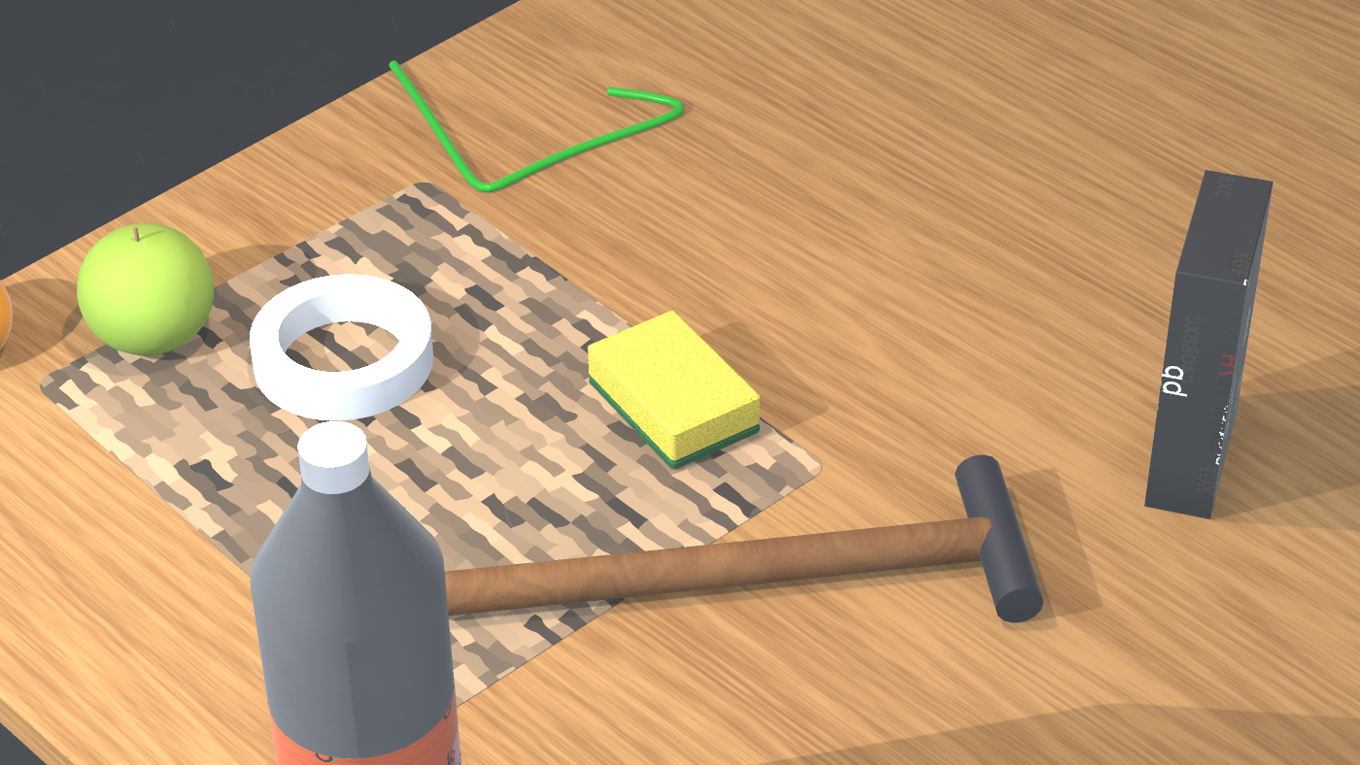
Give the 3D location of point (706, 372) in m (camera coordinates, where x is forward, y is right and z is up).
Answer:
(1.721, 0.016, 0.006)

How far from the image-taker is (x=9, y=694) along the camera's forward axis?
5.154 feet

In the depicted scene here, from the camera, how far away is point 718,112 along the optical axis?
197.2 cm

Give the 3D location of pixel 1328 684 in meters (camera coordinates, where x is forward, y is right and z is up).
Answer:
(1.568, 0.352, -0.164)

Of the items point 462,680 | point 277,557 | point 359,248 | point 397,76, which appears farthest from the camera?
point 397,76

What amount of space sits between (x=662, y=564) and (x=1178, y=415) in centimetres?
30.2

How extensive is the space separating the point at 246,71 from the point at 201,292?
1457mm

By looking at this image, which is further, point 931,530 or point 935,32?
point 935,32

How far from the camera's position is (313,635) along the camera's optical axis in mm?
1279

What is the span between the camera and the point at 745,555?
1.612 m

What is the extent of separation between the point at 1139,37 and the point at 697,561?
631 millimetres

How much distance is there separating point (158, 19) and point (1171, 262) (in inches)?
66.91

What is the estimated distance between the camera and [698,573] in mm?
1608

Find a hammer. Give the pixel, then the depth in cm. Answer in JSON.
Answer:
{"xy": [781, 559], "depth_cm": 161.3}

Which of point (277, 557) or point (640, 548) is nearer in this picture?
point (277, 557)

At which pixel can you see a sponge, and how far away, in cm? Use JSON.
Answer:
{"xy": [673, 389], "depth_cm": 170.9}

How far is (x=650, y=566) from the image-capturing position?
1607 millimetres

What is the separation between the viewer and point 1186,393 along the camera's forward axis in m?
1.611

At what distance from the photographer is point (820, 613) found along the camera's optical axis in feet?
5.290
